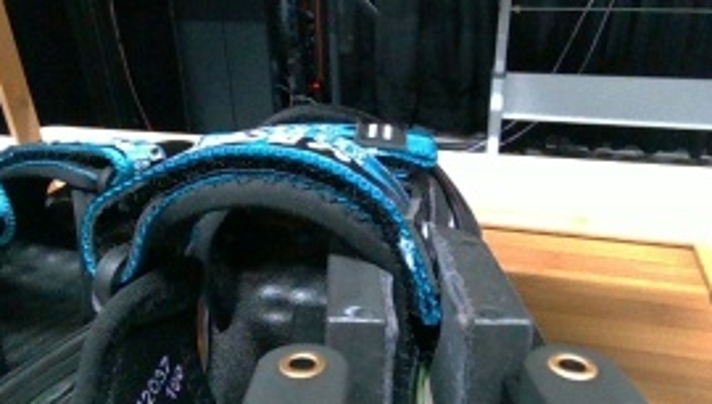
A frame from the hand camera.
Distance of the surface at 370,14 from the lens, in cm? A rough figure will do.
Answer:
221
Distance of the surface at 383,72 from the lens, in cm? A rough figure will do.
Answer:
231
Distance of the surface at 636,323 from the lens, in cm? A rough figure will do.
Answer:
28
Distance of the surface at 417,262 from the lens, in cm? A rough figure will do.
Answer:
9
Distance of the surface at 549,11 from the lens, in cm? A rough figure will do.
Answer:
198
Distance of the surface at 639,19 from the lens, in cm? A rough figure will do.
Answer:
193
